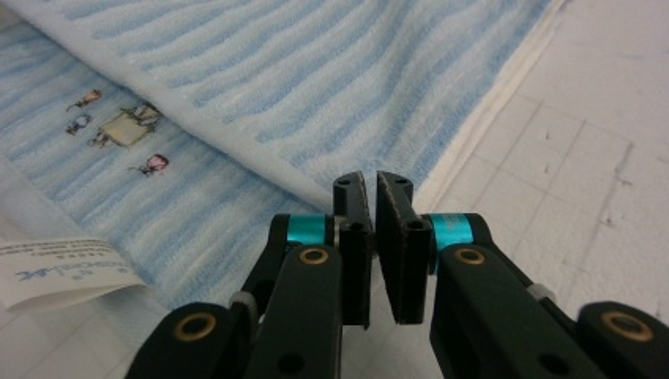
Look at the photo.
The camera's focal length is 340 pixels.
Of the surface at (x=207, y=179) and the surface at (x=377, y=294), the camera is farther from the surface at (x=207, y=179).
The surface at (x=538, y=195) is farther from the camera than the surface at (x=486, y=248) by 2.2 inches.
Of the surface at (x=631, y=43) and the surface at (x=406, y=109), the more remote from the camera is the surface at (x=631, y=43).
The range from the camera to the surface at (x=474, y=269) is 2.5 inches.
